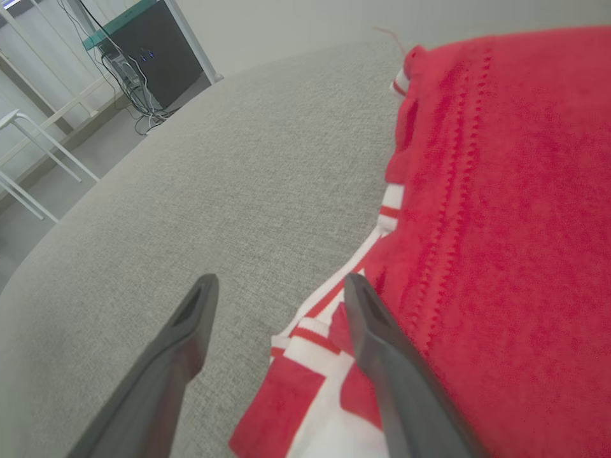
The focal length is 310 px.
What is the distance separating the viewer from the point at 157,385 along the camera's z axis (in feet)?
0.200

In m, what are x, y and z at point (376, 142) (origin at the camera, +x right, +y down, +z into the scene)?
(0.038, -0.047, 0.181)

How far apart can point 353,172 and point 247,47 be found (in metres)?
0.864

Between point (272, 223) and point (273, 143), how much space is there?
0.088 meters

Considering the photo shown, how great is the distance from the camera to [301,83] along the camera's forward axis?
31.5cm

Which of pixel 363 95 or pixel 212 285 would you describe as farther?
pixel 363 95

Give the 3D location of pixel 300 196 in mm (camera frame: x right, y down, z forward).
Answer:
(-3, -18, 178)

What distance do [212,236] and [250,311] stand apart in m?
0.070

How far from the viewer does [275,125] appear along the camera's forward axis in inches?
10.26

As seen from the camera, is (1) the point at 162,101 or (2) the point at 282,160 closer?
(2) the point at 282,160

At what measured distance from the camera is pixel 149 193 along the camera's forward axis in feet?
0.940

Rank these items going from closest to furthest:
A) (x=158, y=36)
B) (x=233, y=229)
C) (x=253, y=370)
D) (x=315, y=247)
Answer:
1. (x=253, y=370)
2. (x=315, y=247)
3. (x=233, y=229)
4. (x=158, y=36)

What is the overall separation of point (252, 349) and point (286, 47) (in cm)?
84.7

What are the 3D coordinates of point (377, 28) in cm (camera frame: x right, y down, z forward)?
(13.9, -39.0, 65.5)

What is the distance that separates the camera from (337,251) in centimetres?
14.1

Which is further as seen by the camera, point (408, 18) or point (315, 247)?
point (408, 18)

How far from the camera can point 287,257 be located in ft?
0.498

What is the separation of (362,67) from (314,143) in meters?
0.110

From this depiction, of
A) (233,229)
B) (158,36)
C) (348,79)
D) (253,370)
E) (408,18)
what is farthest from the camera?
(158,36)

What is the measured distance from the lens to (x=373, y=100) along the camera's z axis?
0.715ft

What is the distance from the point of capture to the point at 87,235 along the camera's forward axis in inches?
11.36

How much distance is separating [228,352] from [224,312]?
21 mm

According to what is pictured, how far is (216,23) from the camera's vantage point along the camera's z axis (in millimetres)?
867
